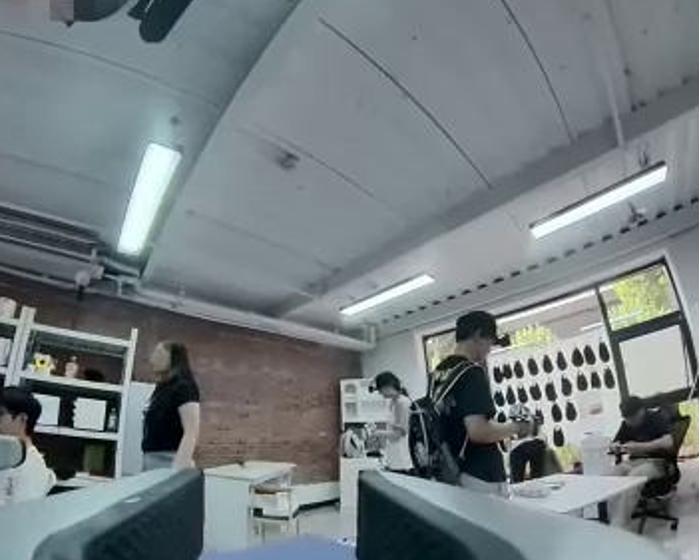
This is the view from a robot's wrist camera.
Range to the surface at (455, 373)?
Its depth is about 1.495 m.
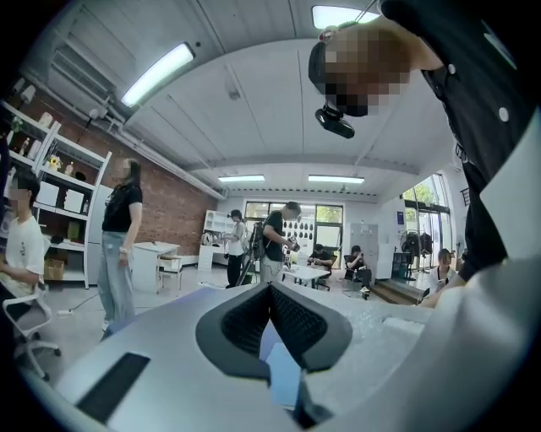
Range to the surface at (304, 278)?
Its depth is about 1.500 m.
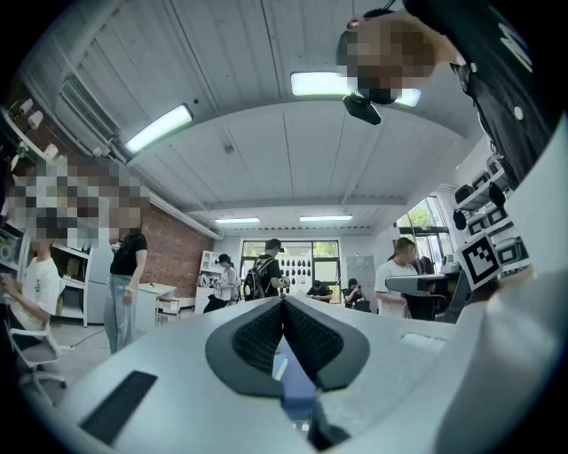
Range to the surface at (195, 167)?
Its depth is about 2.118 m.
